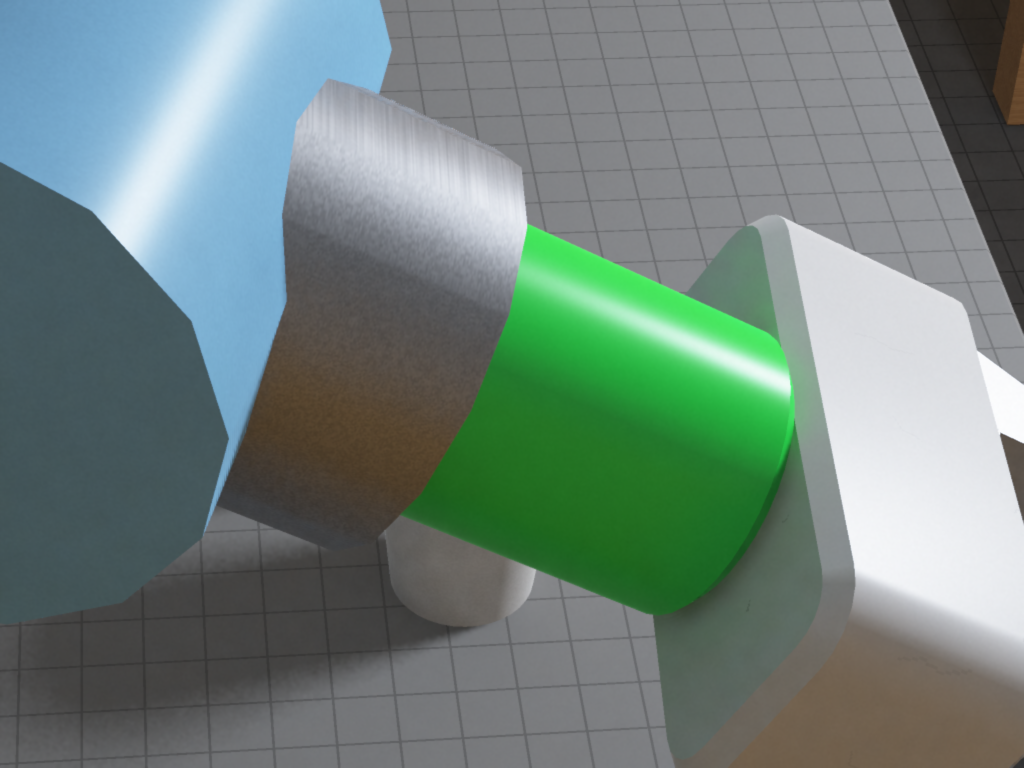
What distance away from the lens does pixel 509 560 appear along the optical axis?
88.0 cm

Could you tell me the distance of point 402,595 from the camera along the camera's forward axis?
90.2 centimetres

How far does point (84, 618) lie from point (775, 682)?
49.5cm

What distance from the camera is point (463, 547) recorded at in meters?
0.87

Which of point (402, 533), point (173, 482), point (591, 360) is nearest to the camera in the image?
point (173, 482)

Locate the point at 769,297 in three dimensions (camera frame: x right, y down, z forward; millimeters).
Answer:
(46, -15, 484)

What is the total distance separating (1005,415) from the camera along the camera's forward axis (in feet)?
1.73

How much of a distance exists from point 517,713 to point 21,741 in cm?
15.6

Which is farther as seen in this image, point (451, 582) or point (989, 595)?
point (451, 582)

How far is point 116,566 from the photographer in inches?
15.98

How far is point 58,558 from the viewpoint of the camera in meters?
0.41

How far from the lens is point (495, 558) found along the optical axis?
875 millimetres

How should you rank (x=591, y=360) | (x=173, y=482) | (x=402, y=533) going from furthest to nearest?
(x=402, y=533) → (x=591, y=360) → (x=173, y=482)

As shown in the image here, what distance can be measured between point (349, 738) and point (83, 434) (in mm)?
480

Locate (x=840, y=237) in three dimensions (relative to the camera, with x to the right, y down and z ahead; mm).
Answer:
(128, -57, 1068)

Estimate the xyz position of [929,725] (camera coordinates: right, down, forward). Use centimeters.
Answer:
(6.7, 5.5, 43.7)

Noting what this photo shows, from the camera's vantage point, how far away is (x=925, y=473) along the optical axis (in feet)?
1.51

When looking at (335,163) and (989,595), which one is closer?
(335,163)

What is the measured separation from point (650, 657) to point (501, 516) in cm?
45.5

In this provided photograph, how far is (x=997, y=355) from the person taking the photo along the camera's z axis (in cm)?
101.8

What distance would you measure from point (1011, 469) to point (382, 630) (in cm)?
39.7

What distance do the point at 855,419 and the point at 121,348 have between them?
0.14 m
